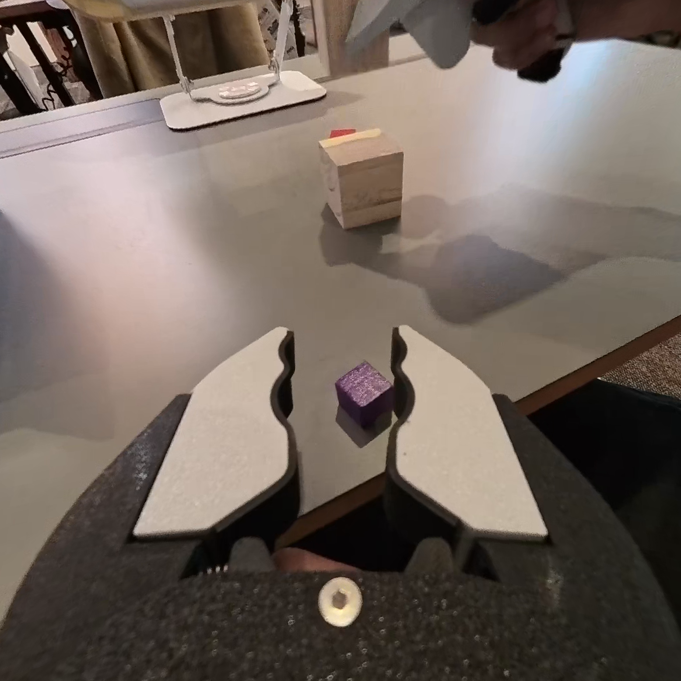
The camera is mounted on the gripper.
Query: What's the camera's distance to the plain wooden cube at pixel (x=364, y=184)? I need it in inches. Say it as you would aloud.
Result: eleven inches
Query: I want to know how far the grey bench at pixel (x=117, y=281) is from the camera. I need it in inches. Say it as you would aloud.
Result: eleven inches
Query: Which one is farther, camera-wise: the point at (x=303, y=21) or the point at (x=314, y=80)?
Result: the point at (x=303, y=21)
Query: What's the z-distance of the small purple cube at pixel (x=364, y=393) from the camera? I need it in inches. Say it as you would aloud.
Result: six inches
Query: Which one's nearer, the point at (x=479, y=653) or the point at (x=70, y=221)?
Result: the point at (x=479, y=653)
